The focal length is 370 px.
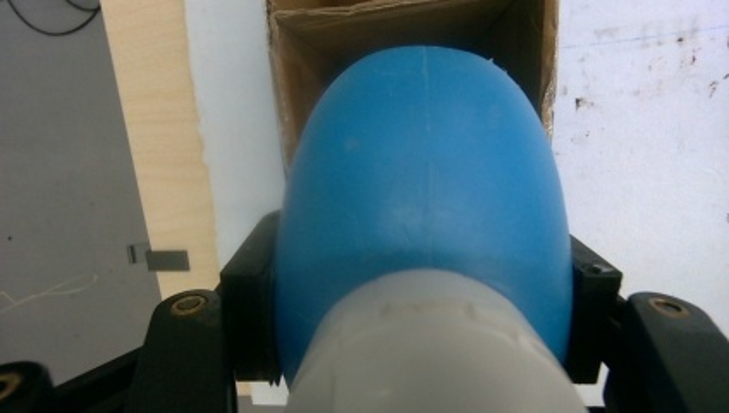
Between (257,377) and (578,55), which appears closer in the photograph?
(257,377)

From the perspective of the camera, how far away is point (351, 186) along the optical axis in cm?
7.0

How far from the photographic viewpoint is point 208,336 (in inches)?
2.37

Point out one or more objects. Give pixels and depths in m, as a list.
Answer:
- blue bottle (425, 197): 0.068 m

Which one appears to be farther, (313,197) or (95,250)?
(95,250)

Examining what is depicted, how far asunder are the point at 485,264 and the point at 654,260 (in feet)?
1.017

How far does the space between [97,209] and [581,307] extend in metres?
1.220

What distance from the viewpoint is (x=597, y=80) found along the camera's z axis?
274 millimetres

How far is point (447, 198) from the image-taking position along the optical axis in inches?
2.67

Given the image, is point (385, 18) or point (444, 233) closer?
point (444, 233)

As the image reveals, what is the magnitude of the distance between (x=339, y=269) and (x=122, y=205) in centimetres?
113.9

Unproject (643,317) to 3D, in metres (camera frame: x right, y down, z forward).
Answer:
(0.049, 0.019, 0.064)

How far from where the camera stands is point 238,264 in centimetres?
7.5

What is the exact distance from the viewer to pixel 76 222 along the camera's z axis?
3.381 feet

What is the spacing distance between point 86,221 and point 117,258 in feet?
0.439

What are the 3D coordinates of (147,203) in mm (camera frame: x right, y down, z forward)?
(-203, -2, 349)

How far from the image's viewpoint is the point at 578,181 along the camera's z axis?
0.289 m

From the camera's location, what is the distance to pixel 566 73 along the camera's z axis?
27.6 centimetres
